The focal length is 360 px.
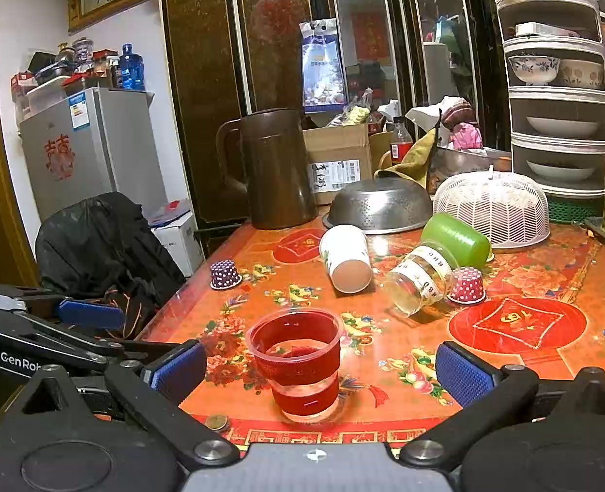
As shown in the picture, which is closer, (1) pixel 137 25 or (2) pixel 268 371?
(2) pixel 268 371

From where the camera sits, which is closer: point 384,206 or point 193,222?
point 384,206

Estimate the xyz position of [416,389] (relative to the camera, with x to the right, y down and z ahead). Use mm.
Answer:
(102, 130, 297)

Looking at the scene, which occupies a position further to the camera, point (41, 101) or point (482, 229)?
point (41, 101)

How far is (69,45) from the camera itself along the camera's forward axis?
1540 mm

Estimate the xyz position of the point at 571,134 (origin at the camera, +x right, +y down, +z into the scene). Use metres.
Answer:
(0.537, -0.233, 0.553)

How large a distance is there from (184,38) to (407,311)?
1.418 meters

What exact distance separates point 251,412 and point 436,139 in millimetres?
789

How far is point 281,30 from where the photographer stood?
123.5cm

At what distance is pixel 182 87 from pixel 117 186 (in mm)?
536

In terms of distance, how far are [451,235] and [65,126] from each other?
1.656 m

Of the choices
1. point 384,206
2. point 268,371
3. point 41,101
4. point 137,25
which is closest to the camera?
point 268,371

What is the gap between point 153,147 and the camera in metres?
1.934

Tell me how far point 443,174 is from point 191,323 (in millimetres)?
715

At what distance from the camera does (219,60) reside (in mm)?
1296

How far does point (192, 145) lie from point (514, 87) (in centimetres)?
122.8

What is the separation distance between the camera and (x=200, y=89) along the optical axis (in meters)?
1.347

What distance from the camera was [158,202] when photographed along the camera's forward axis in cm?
191.2

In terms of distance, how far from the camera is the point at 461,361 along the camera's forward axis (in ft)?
0.339

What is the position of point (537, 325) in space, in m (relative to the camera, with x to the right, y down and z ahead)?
(0.264, 0.088, 0.337)

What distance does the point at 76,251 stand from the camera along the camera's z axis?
3.713 ft

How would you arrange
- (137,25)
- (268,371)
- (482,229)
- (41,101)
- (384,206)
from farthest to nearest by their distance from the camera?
1. (137,25)
2. (41,101)
3. (384,206)
4. (482,229)
5. (268,371)

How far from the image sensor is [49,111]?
1.310 meters
